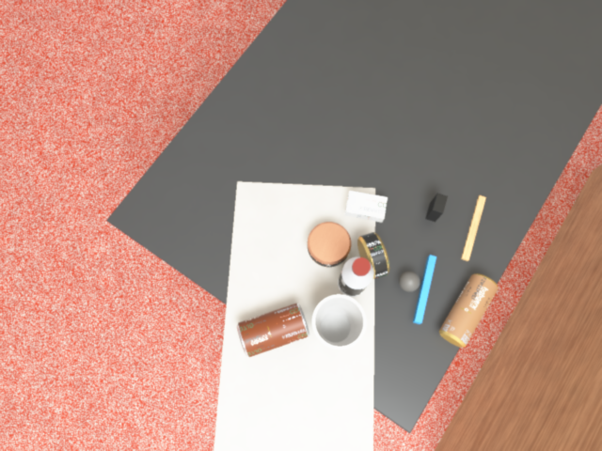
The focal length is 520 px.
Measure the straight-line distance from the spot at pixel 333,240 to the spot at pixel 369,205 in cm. 10.3 centimeters
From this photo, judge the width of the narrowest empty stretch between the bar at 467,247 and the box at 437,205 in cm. 6.8 centimeters
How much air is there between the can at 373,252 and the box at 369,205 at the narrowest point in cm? 3.9 centimeters
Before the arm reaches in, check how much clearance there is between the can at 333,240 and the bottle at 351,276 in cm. 1.6 centimeters
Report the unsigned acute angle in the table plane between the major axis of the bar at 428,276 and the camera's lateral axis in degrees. 74°
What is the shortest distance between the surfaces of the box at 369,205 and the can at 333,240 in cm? 3.0 centimeters
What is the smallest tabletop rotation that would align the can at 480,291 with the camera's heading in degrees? 33°
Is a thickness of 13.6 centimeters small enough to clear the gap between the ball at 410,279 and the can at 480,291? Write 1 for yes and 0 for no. 0
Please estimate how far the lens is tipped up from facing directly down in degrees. 16°
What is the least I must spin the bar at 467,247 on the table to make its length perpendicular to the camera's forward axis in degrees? 70°
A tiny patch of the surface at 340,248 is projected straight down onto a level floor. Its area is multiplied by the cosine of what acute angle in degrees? 0°
